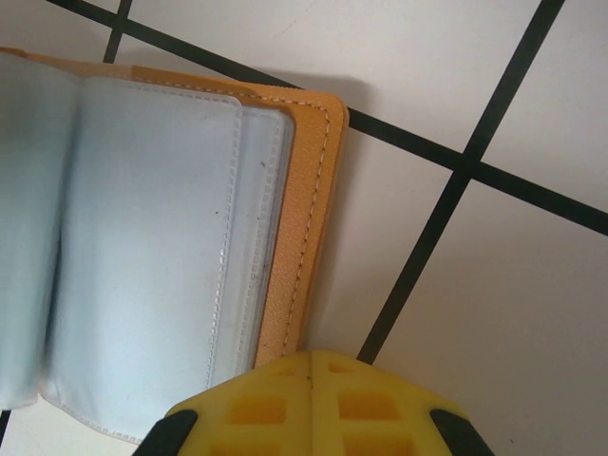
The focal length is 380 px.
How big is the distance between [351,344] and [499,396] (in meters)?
0.034

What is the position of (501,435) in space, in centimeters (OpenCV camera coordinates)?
(4.3, 4.5, 8.2)

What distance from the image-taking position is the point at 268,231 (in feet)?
0.277

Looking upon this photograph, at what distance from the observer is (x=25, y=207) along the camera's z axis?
0.107 meters

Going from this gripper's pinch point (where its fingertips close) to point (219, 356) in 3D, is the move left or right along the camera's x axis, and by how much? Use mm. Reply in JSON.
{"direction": "left", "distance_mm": 23}

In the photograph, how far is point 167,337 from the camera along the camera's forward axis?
9.7 cm

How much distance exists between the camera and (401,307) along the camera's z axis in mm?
86

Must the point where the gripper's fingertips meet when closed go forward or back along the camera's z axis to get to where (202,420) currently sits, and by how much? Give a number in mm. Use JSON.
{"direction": "back", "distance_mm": 32}

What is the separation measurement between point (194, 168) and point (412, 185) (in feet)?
0.167

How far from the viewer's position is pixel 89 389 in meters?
0.110

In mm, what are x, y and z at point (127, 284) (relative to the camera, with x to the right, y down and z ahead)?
(-47, 14, 100)

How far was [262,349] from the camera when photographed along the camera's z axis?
0.297 ft

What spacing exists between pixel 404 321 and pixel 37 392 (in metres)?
0.121

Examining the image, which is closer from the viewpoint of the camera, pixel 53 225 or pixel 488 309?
pixel 488 309

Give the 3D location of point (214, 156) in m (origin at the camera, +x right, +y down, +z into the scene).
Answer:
(-0.021, -0.018, 0.087)

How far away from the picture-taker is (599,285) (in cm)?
7.4

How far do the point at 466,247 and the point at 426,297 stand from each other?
1.4 centimetres

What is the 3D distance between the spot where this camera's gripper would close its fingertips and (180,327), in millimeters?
35

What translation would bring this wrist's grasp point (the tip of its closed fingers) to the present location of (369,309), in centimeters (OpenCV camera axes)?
(1.3, -1.6, -0.5)

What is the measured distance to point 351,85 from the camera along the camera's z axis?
0.085 metres

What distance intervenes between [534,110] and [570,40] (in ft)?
0.046

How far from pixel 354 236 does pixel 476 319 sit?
0.105 feet

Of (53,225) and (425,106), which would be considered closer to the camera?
(425,106)

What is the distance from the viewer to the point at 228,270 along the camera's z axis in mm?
89

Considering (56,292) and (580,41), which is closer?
(580,41)
